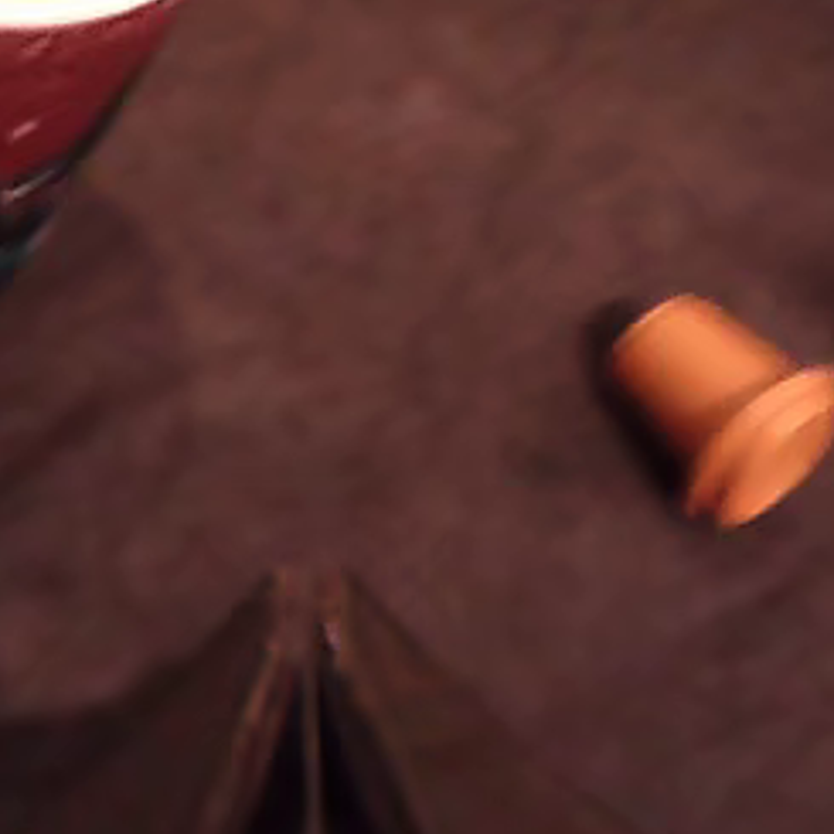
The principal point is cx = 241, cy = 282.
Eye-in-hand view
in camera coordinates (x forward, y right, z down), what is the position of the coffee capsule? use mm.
(248, 78, 20)
